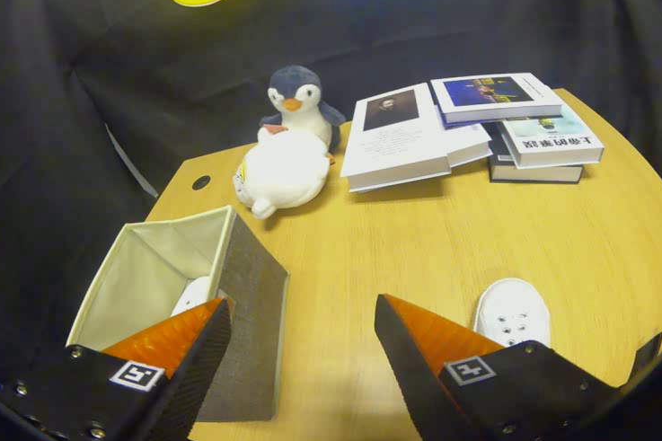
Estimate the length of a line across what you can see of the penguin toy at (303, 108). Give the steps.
True size ≈ 15.1 cm
Edges: (270, 101), (345, 118)
Size in pixels = sqrt((345 - 270)^2 + (118 - 101)^2) = 77 px
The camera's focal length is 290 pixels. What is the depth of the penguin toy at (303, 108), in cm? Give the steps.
Depth = focal length * true size / size in pixels = 290 * 15.1 / 77 = 56.9 cm
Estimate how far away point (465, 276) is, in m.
0.308
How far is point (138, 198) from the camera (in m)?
1.037
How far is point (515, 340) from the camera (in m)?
0.195
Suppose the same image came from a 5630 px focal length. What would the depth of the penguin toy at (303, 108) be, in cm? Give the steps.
Depth = focal length * true size / size in pixels = 5630 * 15.1 / 77 = 1104.1 cm
